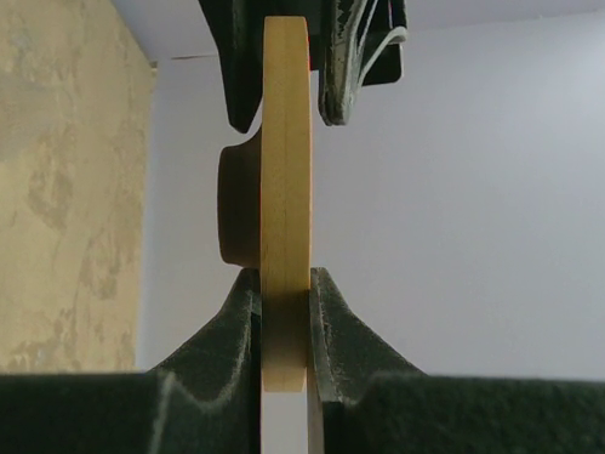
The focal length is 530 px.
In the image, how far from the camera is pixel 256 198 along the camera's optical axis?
0.513ft

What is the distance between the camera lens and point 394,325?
768mm

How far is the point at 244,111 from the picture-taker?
182mm

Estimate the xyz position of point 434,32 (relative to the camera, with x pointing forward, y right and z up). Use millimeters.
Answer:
(911, 229, 338)

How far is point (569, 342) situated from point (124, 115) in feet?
2.372

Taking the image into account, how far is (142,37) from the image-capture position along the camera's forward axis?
35.64 inches

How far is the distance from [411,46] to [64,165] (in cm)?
59.9

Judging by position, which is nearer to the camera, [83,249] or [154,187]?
[83,249]

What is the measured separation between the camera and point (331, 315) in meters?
0.102

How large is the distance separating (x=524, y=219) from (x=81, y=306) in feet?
2.054

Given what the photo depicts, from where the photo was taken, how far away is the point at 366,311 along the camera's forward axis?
778 mm

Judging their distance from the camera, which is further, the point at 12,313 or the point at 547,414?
the point at 12,313

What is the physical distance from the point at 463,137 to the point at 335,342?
810 millimetres

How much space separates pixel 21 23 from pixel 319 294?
57.6 centimetres

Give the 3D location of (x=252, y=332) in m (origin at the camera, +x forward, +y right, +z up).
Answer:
(0.093, -0.009, -0.018)

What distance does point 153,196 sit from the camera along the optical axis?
0.886m

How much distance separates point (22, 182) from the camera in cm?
53.1

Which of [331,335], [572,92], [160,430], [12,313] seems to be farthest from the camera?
[572,92]

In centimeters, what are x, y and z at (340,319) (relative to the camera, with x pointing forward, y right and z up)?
(10.1, 0.7, -1.8)

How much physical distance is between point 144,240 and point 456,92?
1.848 feet

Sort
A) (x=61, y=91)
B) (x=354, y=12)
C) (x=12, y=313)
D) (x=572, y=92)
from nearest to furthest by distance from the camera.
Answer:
1. (x=354, y=12)
2. (x=12, y=313)
3. (x=61, y=91)
4. (x=572, y=92)

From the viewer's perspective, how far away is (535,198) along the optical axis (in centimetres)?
79.6

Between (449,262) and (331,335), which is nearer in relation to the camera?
(331,335)
